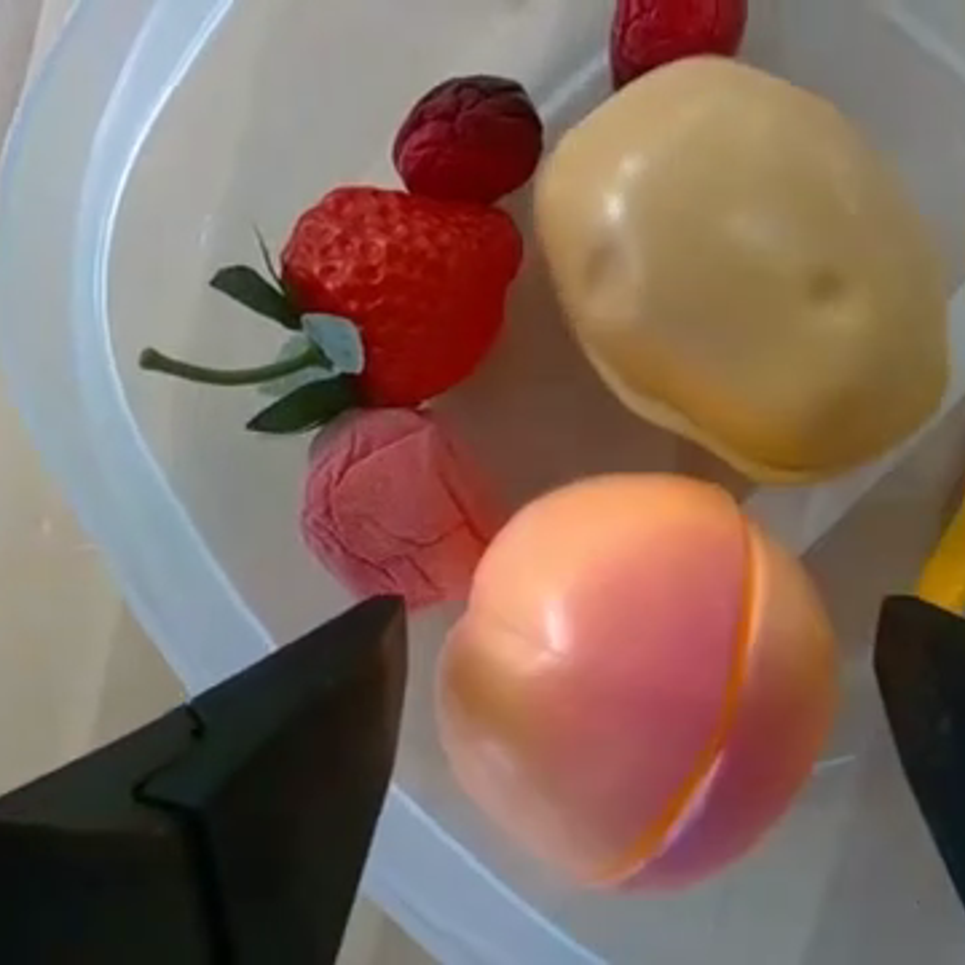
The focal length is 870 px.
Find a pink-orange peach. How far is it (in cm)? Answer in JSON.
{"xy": [639, 666], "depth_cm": 9.3}
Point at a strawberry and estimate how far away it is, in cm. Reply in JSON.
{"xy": [692, 38], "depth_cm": 11.8}
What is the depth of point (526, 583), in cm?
9.8
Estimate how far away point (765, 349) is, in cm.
10.3
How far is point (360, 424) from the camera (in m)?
0.12
